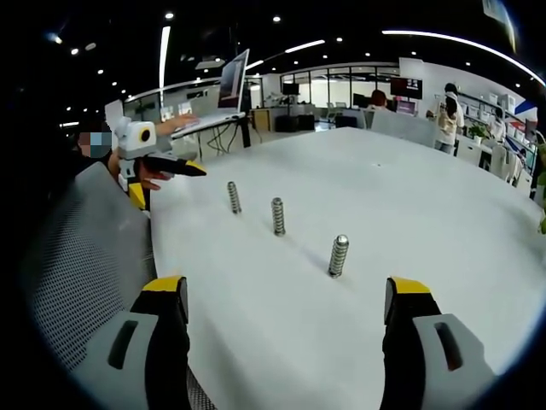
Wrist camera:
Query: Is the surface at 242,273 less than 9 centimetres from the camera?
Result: no
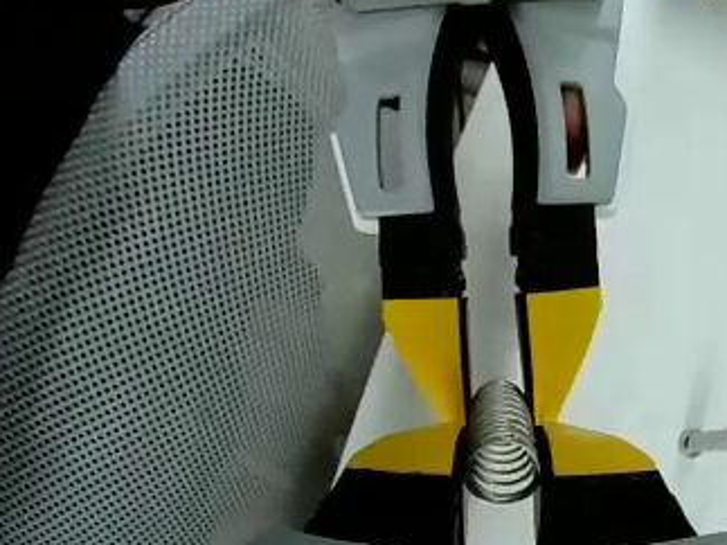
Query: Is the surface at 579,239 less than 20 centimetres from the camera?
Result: yes
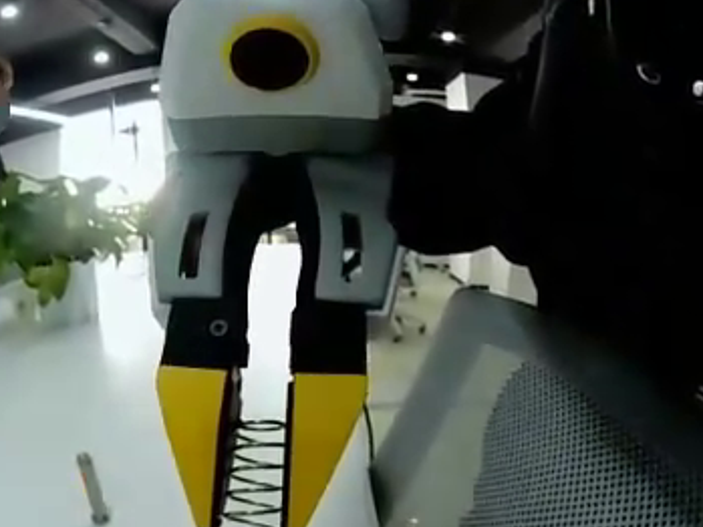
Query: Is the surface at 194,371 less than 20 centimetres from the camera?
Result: yes
